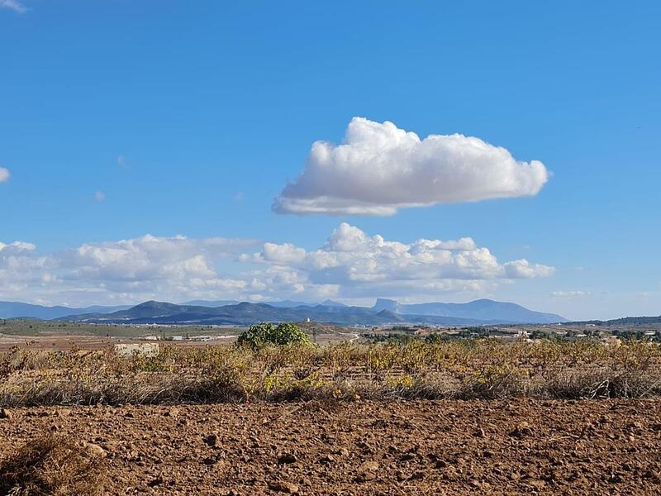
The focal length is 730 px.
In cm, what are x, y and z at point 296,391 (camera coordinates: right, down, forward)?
(-64, 267, 1355)

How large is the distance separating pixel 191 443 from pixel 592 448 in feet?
17.2

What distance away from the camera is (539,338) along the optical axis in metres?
25.2

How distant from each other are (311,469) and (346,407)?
3.84 meters

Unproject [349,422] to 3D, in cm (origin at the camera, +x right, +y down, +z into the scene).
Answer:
(29, 265, 1102)

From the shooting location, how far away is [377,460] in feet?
29.2

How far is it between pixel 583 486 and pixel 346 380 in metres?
6.62

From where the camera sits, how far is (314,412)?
12.0 m

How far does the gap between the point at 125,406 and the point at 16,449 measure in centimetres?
448

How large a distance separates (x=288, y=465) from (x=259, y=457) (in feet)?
1.57

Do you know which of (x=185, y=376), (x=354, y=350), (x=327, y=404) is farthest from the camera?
(x=354, y=350)

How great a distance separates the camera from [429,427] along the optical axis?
10.7 metres

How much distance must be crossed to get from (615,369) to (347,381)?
230 inches

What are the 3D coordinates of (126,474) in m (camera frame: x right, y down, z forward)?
(-2.28, 2.54, 8.12)

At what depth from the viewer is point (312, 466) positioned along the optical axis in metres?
8.56

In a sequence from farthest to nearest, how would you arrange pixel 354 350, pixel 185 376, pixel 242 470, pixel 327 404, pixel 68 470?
pixel 354 350, pixel 185 376, pixel 327 404, pixel 242 470, pixel 68 470

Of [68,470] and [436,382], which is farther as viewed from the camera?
[436,382]

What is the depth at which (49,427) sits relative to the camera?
1052cm

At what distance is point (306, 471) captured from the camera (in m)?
8.37

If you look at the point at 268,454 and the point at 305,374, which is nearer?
the point at 268,454

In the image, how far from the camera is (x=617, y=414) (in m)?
11.7

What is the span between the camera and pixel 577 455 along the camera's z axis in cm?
909

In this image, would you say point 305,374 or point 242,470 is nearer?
point 242,470
